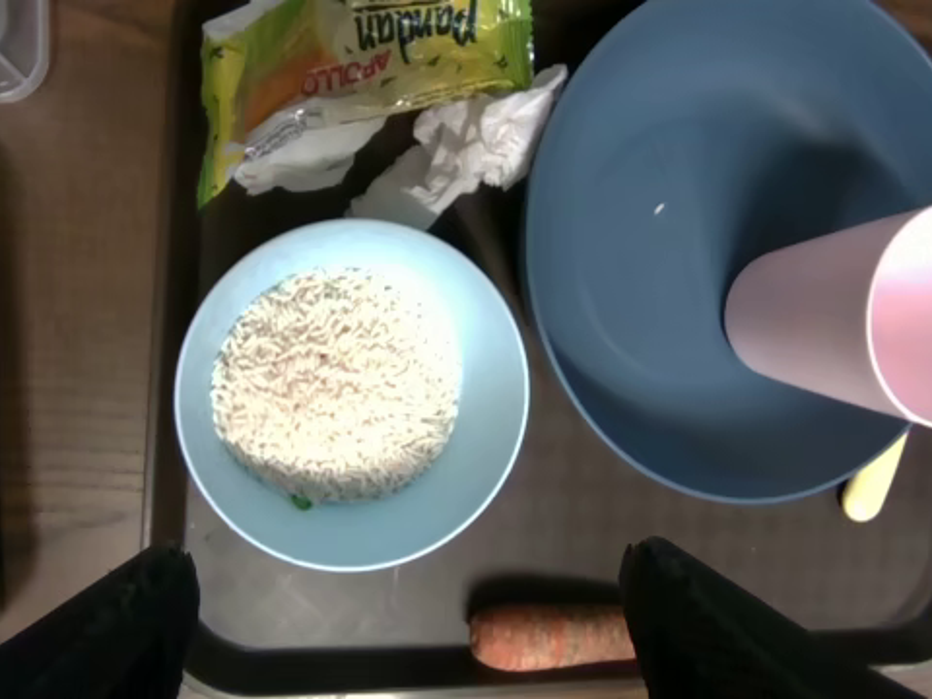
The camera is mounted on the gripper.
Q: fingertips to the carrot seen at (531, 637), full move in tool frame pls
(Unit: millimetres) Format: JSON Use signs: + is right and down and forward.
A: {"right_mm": 53, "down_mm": 149, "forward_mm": 111}
